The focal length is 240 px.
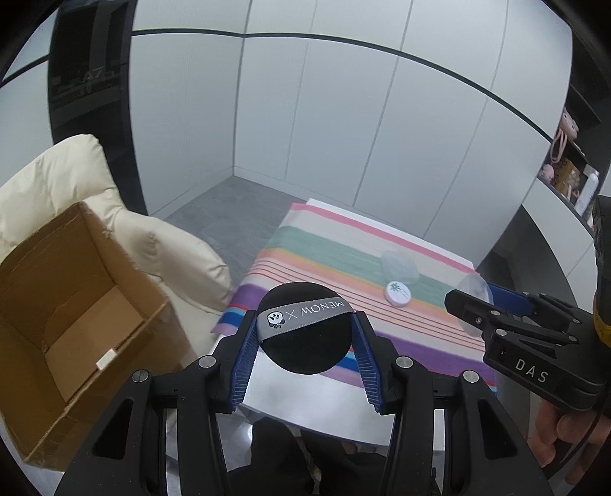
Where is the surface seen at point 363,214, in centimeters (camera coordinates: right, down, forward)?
(36.7, -26.3, 138.5)

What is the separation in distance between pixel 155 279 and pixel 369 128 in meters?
1.148

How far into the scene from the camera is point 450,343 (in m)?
0.387

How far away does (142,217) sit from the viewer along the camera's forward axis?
1.302 ft

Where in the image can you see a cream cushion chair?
(57, 183)

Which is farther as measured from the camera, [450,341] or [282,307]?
[450,341]

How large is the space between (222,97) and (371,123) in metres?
0.874

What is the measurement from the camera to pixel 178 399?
0.054 meters

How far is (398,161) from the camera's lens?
3.554ft

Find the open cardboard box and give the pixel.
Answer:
(76, 298)

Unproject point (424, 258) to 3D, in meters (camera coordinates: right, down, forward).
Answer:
(0.319, 0.002, 0.561)

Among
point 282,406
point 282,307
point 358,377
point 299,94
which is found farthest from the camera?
point 299,94

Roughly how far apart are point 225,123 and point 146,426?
1571 millimetres

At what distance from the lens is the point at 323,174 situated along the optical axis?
1330 mm

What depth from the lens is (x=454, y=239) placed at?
46.82 inches

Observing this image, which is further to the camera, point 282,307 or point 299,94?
point 299,94

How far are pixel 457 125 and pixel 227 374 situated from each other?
1.265 meters

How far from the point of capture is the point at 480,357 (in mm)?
367

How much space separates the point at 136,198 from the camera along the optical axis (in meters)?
0.920

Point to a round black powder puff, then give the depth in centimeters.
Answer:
(306,328), 10.8 centimeters
